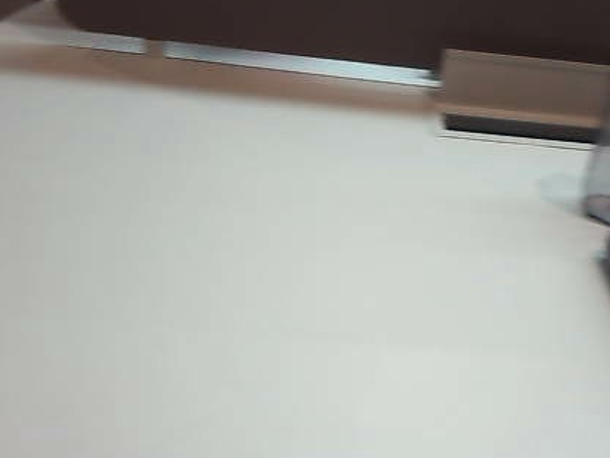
point (126, 12) z distance from camera (inches) = 29.4
point (28, 43) z distance from camera (inches) = 30.6
point (185, 248) z distance from camera (inches) = 16.9
point (170, 226) z distance from camera (inches) = 17.8
point (59, 225) z distance from camera (inches) = 17.5
